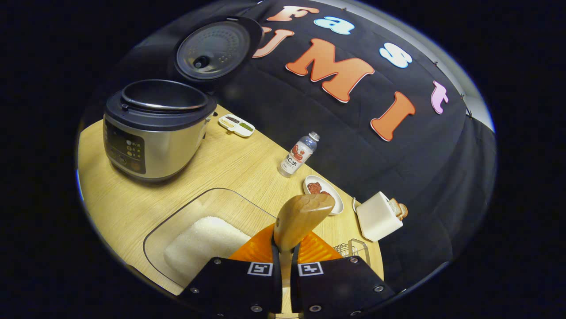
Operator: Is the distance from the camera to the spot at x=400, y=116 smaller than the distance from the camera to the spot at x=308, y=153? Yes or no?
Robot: no
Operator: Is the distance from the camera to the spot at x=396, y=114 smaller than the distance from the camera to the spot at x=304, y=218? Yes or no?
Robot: no
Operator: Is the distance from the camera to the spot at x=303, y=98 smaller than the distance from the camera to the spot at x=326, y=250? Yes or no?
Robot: no
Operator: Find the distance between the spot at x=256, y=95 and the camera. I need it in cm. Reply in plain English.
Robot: Looking through the camera, the spot at x=256, y=95 is about 65.0 centimetres away.
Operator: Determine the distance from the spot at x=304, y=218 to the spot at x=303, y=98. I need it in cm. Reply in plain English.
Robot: Straight-line distance, the spot at x=304, y=218 to the spot at x=303, y=98: 66.2 centimetres.
